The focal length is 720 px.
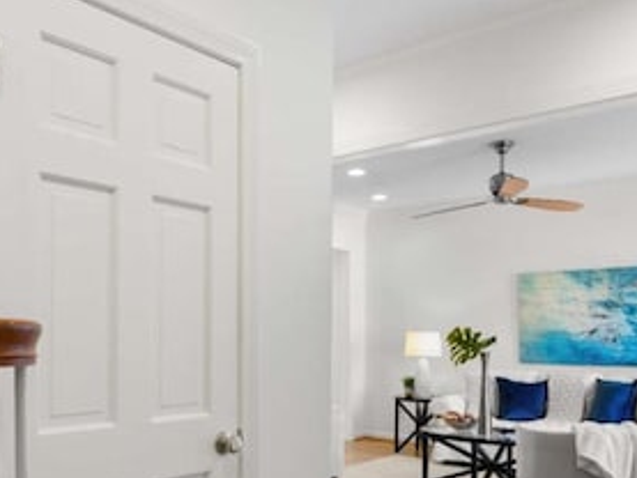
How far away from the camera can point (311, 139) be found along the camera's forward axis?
2.59 m

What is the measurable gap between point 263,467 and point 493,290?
5.62m

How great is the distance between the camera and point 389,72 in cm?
402

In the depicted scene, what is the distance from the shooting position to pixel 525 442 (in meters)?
3.99

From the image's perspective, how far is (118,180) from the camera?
73.7 inches

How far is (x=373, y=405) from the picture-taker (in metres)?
8.25

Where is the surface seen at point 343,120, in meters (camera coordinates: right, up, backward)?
(0.13, 0.64, -4.15)

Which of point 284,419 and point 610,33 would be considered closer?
point 284,419

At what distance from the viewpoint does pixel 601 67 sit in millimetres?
3329

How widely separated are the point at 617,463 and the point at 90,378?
295cm

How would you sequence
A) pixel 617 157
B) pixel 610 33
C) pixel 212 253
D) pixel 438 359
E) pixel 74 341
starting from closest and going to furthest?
pixel 74 341, pixel 212 253, pixel 610 33, pixel 617 157, pixel 438 359

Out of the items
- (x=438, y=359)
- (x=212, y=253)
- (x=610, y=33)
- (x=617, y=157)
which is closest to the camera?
(x=212, y=253)

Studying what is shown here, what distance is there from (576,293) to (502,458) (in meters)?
1.78

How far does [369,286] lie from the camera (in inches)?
334

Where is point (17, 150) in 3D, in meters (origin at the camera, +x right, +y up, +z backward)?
(-0.69, 0.20, -1.65)

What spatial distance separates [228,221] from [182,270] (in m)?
0.24

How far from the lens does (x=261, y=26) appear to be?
2420 millimetres

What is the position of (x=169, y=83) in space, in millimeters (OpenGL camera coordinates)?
(-422, 425, -2070)

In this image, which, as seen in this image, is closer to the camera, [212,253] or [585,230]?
[212,253]

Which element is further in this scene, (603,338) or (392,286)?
(392,286)

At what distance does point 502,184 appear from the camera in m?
5.18

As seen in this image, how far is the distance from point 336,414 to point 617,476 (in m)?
2.68

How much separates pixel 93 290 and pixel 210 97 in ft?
2.38
